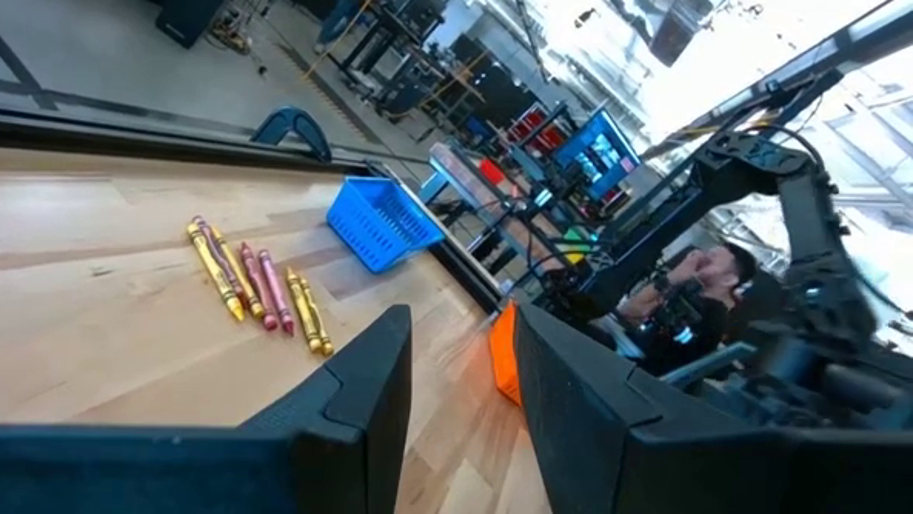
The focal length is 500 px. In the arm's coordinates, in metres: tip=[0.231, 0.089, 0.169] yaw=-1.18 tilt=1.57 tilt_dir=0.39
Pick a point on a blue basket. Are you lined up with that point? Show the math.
Blue basket: pixel (377, 219)
Going straight down, the gripper lands: below the image
Gap right in the image ~ 0.023 m
Gap up in the image ~ 0.426 m
Image right, in the arm's axes = (cos(yaw), sin(yaw)) = (cos(-1.18), sin(-1.18)) = (0.381, -0.925)
Image up, in the arm's axes = (-sin(yaw), cos(yaw)) = (0.925, 0.381)
Move = gap right * image right + gap up * image up = 0.023 * (0.381, -0.925) + 0.426 * (0.925, 0.381) = (0.403, 0.141) m
New position = tip + move = (0.231, 0.089) + (0.403, 0.141) = (0.634, 0.230) m
Distance to move = sqrt(0.403**2 + 0.141**2) = 0.427 m
Lined up (within 0.02 m)? 0.427 >= 0.02, so no
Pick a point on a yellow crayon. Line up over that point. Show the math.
Yellow crayon: pixel (196, 234)
Going straight down, the gripper lands: below the image
Gap right in the image ~ -0.094 m
Gap up in the image ~ 0.259 m
Image right, in the arm's axes = (cos(yaw), sin(yaw)) = (cos(-1.18), sin(-1.18)) = (0.381, -0.925)
Image up, in the arm's axes = (-sin(yaw), cos(yaw)) = (0.925, 0.381)
Move = gap right * image right + gap up * image up = -0.094 * (0.381, -0.925) + 0.259 * (0.925, 0.381) = (0.204, 0.186) m
New position = tip + move = (0.231, 0.089) + (0.204, 0.186) = (0.435, 0.275) m
Distance to move = sqrt(0.204**2 + 0.186**2) = 0.276 m
Lined up to begin with (within 0.02 m)? 0.276 >= 0.02, so no
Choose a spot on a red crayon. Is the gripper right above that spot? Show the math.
Red crayon: pixel (244, 250)
Going straight down, the gripper lands: below the image
Gap right in the image ~ -0.061 m
Gap up in the image ~ 0.286 m
Image right, in the arm's axes = (cos(yaw), sin(yaw)) = (cos(-1.18), sin(-1.18)) = (0.381, -0.925)
Image up, in the arm's axes = (-sin(yaw), cos(yaw)) = (0.925, 0.381)
Move = gap right * image right + gap up * image up = -0.061 * (0.381, -0.925) + 0.286 * (0.925, 0.381) = (0.241, 0.165) m
New position = tip + move = (0.231, 0.089) + (0.241, 0.165) = (0.472, 0.254) m
Distance to move = sqrt(0.241**2 + 0.165**2) = 0.292 m
Lined up (within 0.02 m)? 0.292 >= 0.02, so no
